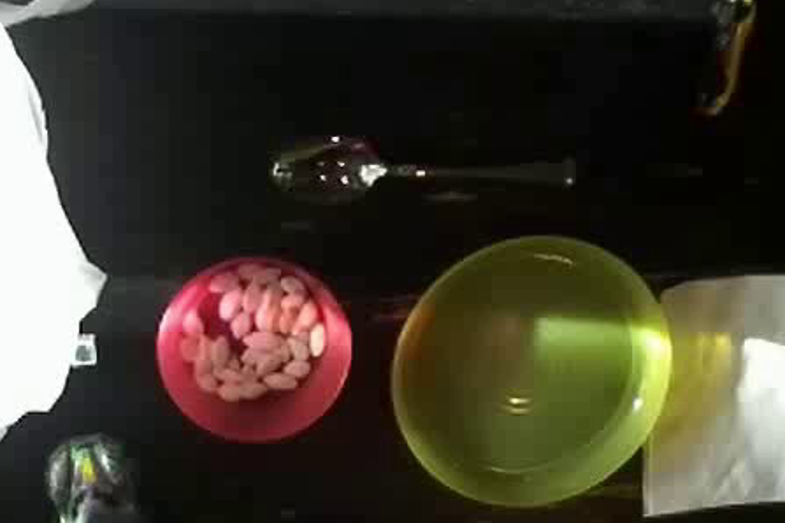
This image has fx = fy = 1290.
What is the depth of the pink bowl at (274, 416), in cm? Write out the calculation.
Real size ≈ 12.5 cm
Edge pixels: (157, 349), (352, 349)
Size in the image = 352 − 157 = 195 px
Depth = focal length × real size ÷ size in the image = 1290 × 12.5 ÷ 195 = 82.7 cm
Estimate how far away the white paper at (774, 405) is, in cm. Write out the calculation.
Real size ≈ 15.9 cm
Edge pixels: (774, 276), (774, 501)
Size in the image = 501 − 276 = 225 px
Depth = focal length × real size ÷ size in the image = 1290 × 15.9 ÷ 225 = 91.2 cm
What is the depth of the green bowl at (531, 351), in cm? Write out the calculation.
Real size ≈ 18.6 cm
Edge pixels: (392, 372), (669, 372)
Size in the image = 669 − 392 = 277 px
Depth = focal length × real size ÷ size in the image = 1290 × 18.6 ÷ 277 = 86.6 cm
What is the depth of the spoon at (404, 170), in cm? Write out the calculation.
Real size ≈ 19.4 cm
Edge pixels: (271, 170), (575, 170)
Size in the image = 575 − 271 = 304 px
Depth = focal length × real size ÷ size in the image = 1290 × 19.4 ÷ 304 = 82.3 cm
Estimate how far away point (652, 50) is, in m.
0.797
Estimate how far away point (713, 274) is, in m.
0.846
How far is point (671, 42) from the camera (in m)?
0.796
